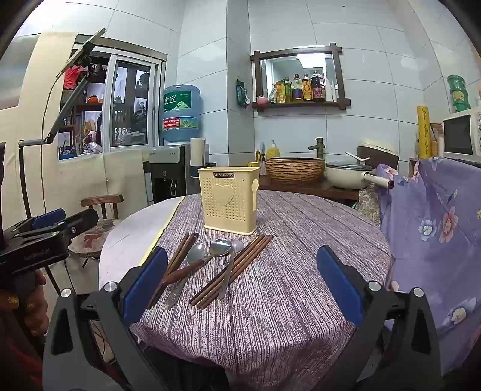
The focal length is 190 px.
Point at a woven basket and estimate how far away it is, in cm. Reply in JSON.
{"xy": [293, 170], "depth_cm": 97.6}
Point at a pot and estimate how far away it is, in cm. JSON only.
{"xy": [356, 175], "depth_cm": 77.9}
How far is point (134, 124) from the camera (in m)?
1.089
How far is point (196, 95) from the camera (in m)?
1.073
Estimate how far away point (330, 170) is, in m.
0.888
